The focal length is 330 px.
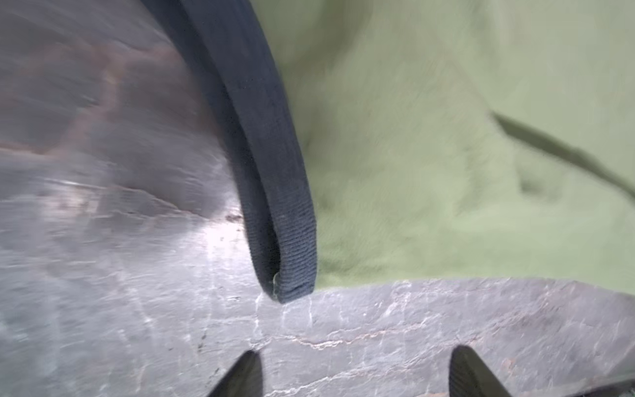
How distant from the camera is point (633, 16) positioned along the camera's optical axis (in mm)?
174

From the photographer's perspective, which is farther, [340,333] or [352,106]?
[340,333]

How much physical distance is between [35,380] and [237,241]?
8.5 cm

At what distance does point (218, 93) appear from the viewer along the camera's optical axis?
4.65 inches

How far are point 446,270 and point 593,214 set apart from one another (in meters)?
0.13

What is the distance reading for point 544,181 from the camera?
7.39 inches

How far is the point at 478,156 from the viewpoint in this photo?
0.16 metres

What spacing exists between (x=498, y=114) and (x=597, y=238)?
0.17m

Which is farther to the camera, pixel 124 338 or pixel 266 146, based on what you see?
pixel 124 338

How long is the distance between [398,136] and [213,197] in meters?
0.08

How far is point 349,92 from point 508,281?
0.18m

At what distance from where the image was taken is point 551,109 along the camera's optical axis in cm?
17.5

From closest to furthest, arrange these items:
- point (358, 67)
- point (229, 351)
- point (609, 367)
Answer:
point (358, 67), point (229, 351), point (609, 367)

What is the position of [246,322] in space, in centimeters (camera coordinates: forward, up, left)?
(16.1, -5.3, 3.2)

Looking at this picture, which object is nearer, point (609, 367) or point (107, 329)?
point (107, 329)

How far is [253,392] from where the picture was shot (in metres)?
0.09

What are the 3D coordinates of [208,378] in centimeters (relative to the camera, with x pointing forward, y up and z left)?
(16.5, -7.8, 5.0)

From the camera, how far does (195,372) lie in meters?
0.16

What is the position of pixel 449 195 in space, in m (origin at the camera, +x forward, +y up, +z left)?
(0.166, 0.002, -0.070)

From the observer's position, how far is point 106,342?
0.14 metres

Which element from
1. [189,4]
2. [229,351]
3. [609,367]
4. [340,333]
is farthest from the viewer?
[609,367]

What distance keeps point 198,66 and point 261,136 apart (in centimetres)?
2.9

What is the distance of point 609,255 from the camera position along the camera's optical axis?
0.838 feet
